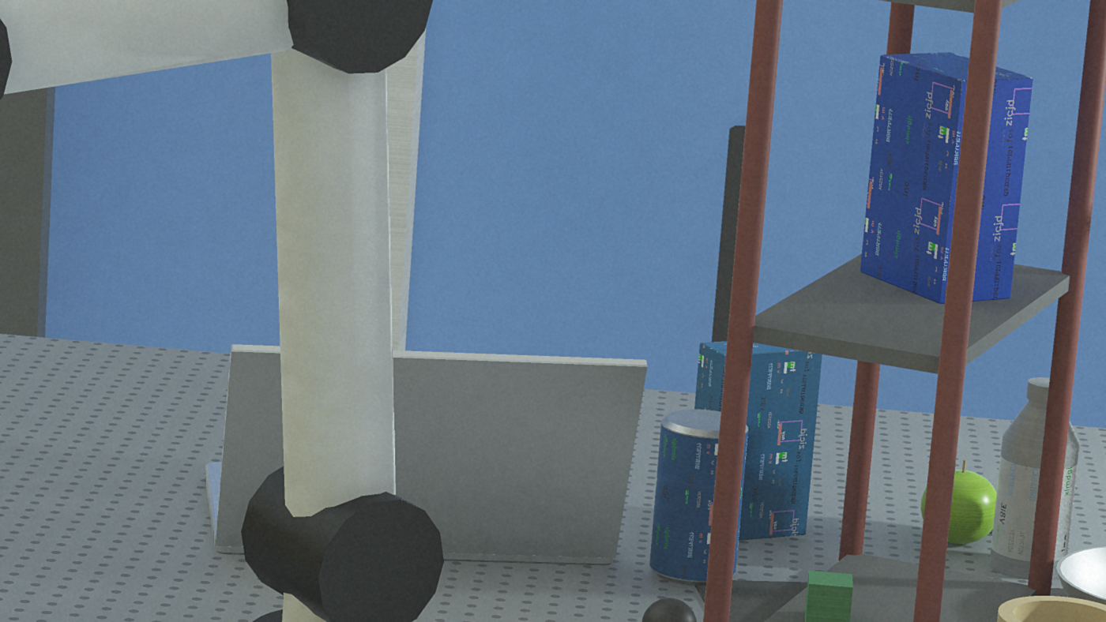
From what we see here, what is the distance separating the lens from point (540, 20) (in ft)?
16.652

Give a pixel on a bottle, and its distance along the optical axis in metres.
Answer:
(1025,487), 2.927 metres

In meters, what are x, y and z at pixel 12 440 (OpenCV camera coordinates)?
(-0.444, 0.107, 3.112)

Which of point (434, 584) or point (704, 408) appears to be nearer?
point (434, 584)

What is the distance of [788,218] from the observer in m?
5.324

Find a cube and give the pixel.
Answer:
[829,597]

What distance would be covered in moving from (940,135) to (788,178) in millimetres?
2628

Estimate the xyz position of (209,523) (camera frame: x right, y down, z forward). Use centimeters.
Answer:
(-26.5, 16.5, 293.2)

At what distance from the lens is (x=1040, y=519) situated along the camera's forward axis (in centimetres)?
286.1

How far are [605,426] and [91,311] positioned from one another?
217.6 centimetres

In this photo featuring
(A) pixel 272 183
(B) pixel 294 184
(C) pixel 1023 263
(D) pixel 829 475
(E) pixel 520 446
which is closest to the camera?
(B) pixel 294 184

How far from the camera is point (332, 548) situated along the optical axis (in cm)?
250.9

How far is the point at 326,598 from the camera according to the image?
2516 mm

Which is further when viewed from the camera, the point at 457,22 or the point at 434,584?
the point at 457,22

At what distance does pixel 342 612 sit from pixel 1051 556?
0.621m

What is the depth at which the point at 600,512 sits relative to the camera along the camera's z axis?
2.868m

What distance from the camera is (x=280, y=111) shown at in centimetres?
246.8

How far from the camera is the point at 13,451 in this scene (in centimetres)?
308.4

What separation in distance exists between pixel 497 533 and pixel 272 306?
2.167 metres
